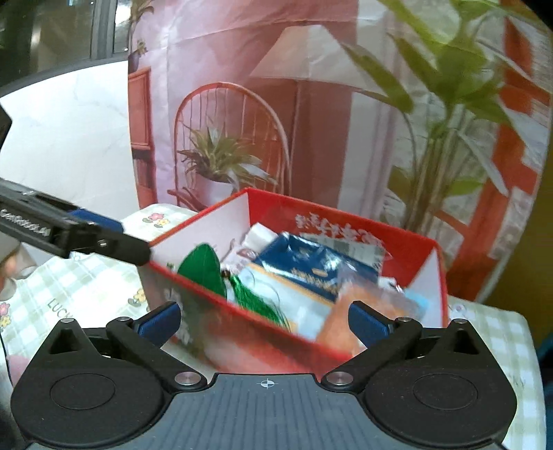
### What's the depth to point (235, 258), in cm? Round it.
I'd say 36 cm.

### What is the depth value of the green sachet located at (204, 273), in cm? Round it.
I'd estimate 26 cm.

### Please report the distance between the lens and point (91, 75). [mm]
It's 762 mm away.

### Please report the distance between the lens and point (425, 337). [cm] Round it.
Looks like 7 cm.

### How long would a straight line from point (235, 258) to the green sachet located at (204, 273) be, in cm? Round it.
10 cm or so.

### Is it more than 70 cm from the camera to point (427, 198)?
Nope

